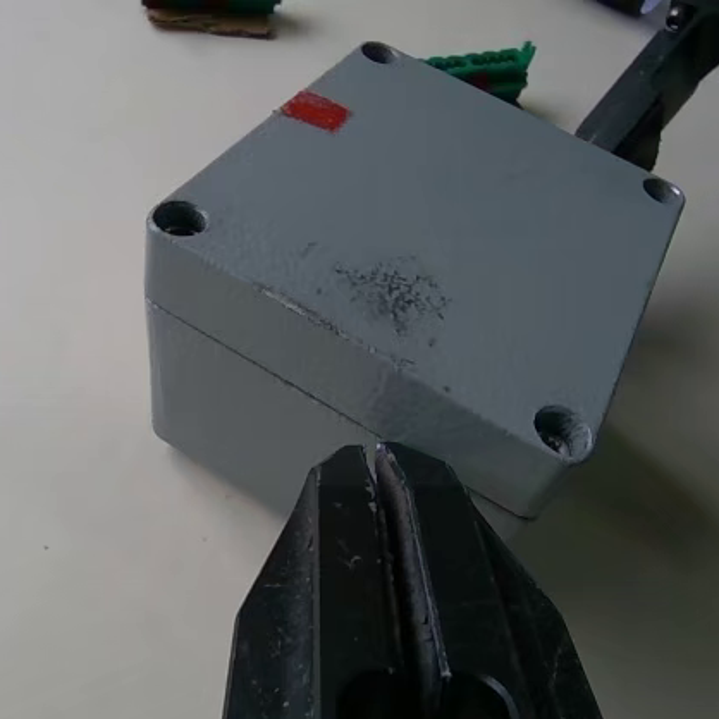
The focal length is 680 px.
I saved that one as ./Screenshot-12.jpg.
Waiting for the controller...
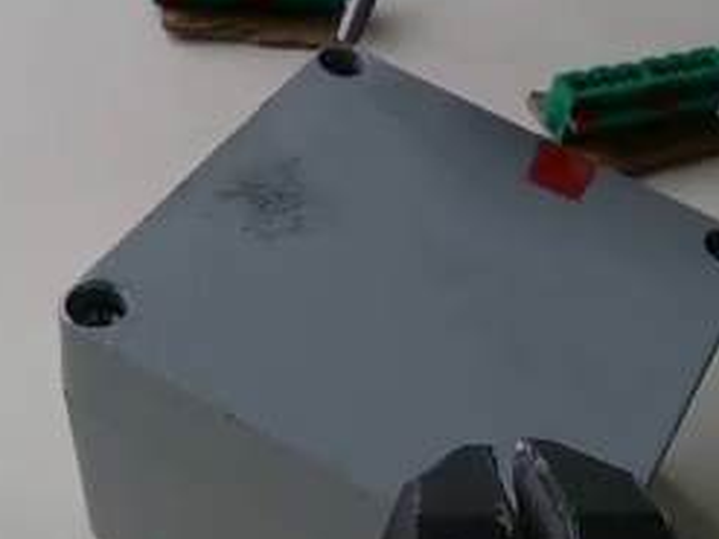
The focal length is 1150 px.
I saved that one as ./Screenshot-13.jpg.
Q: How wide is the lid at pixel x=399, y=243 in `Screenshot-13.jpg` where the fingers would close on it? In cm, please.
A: 7.6 centimeters
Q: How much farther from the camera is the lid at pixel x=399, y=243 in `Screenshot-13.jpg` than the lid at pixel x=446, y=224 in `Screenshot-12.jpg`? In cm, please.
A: 5.3 centimeters
